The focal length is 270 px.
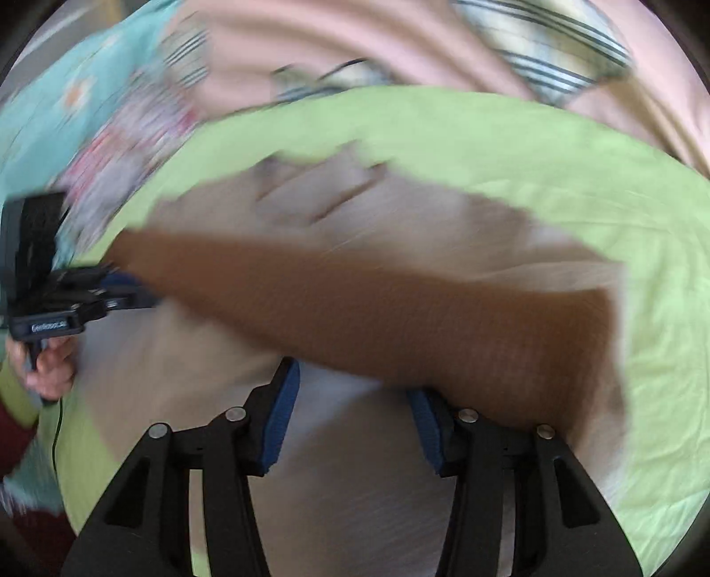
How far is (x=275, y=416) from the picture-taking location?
8.0cm

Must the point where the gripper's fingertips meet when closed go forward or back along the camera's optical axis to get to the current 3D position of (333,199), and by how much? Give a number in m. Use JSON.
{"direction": "forward", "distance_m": 0.071}

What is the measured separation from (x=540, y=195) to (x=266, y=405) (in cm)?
23.1

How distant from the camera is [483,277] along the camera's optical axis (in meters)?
0.148

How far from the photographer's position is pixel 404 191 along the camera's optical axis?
19.4 centimetres

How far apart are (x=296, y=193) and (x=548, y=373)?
8.49 inches

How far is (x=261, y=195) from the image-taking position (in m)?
0.245

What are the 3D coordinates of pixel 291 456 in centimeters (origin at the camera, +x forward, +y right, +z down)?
(11.5, -3.0, 8.1)

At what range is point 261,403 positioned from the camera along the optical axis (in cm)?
8.3

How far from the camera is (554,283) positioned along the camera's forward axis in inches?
4.80

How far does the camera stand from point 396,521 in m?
0.086

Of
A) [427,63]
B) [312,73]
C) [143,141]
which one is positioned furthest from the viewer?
[143,141]

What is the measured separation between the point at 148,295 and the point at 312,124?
28.4 centimetres

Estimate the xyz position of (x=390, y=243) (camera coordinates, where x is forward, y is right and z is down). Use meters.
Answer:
(0.180, 0.025, -0.033)

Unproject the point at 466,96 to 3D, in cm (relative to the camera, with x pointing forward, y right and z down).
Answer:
(23.5, 13.1, -22.6)

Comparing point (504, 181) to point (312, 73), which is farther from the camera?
point (312, 73)

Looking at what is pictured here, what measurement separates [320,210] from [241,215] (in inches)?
3.55

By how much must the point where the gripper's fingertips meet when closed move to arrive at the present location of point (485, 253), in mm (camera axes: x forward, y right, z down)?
(28, 83, -61)

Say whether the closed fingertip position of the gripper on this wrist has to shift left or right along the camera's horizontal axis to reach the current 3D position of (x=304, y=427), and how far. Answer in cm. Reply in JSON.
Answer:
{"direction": "left", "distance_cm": 2.5}

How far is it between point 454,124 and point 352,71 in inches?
6.62

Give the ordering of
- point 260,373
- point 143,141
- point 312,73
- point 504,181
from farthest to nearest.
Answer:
point 143,141
point 312,73
point 504,181
point 260,373

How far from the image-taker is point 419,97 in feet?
0.842

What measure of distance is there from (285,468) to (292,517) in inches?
1.16

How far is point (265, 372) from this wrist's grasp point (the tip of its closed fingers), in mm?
54

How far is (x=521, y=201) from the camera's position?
0.175m

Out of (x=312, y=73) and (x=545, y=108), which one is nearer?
(x=545, y=108)
